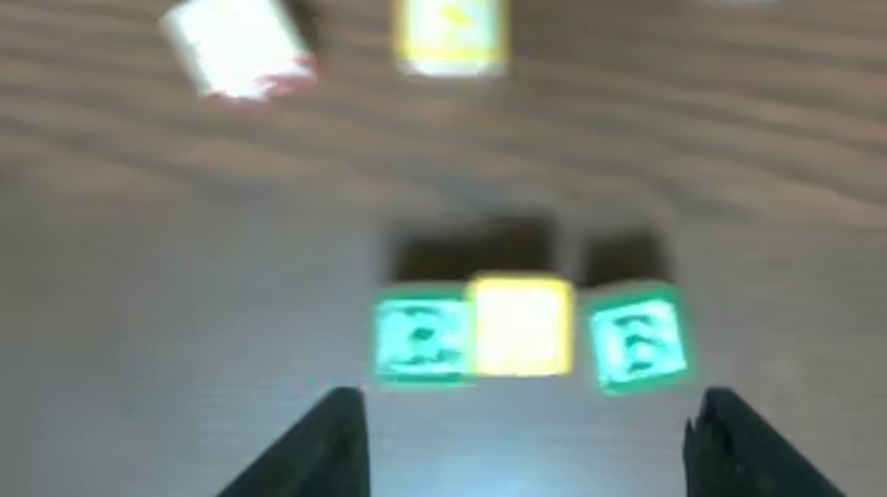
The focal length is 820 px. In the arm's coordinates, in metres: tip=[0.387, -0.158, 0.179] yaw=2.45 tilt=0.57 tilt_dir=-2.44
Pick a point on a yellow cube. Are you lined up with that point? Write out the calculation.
Yellow cube: at (520, 300)
Where the gripper would land: (460, 308)
Offset right in the image ≈ 0.019 m
Offset up in the image ≈ 0.003 m
Image right, in the arm's axes = (cos(yaw), sin(yaw)) = (cos(2.45), sin(2.45)) = (-0.770, 0.638)
Image up, in the arm's axes = (-sin(yaw), cos(yaw)) = (-0.638, -0.770)
Move = offset right × image right + offset up × image up = 0.019 × (-0.770, 0.638) + 0.003 × (-0.638, -0.770) = (-0.017, 0.010) m
Target = tip + move = (0.387, -0.158) + (-0.017, 0.010) = (0.370, -0.148) m
Distance to move = √((-0.017)² + 0.010²) = 0.01972 m
Lined up (within 0.02 m)? 0.01972 < 0.02, so yes
